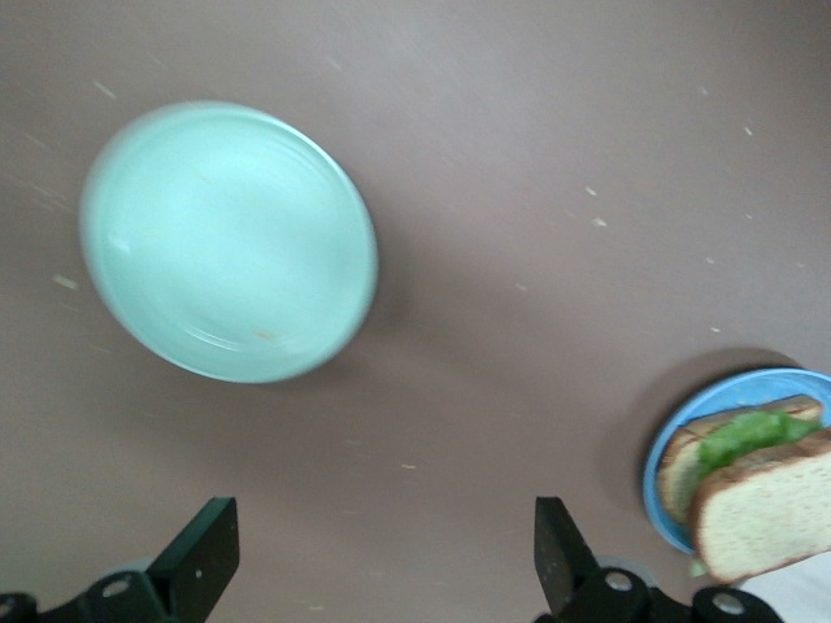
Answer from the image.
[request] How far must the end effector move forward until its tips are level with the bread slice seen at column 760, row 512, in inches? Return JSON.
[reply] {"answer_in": 8.8}
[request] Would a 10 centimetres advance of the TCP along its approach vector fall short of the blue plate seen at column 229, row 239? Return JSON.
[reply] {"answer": true}
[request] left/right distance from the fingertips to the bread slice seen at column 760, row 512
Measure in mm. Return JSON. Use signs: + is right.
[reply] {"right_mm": 280}
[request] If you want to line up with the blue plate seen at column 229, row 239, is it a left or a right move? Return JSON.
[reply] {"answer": "left"}
